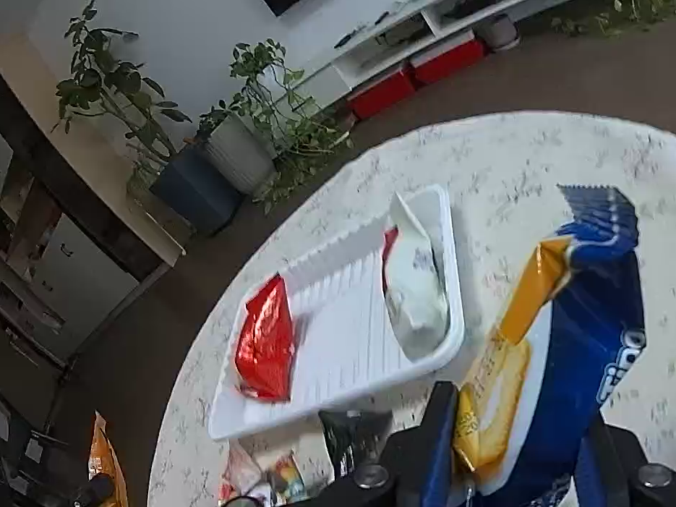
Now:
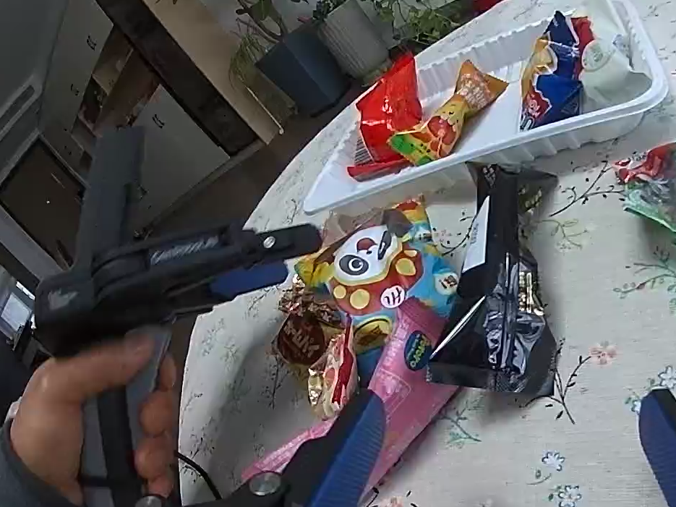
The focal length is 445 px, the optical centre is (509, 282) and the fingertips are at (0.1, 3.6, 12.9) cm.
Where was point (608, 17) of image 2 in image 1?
[413, 229]
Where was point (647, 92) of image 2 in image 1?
[444, 341]
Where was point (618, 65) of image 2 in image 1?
[408, 320]
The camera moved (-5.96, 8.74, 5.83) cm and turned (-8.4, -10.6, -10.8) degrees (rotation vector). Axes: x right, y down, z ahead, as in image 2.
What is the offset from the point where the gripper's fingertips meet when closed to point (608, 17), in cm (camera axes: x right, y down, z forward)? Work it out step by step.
Same point in image 1: (413, 229)
Lens distortion: too large to triangulate
Depth ~ 26.0 cm
Right of the camera ~ 6.8 cm
Down from the camera ~ -18.1 cm
From the fingertips = (right, down, depth) - fingertips = (6.8, -18.1, 26.0) - (0.1, 3.6, 12.9) = (6.7, -21.7, 13.1) cm
Between the fingers? no
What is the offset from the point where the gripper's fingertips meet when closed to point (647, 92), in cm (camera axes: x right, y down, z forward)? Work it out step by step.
Same point in image 1: (444, 341)
Lens distortion: too large to triangulate
Depth ~ 19.6 cm
Right of the camera ~ 6.8 cm
Down from the camera ~ -9.3 cm
From the fingertips = (right, down, depth) - fingertips = (6.8, -9.3, 19.6) - (0.1, 3.6, 12.9) = (6.7, -12.9, 6.7) cm
Between the fingers? no
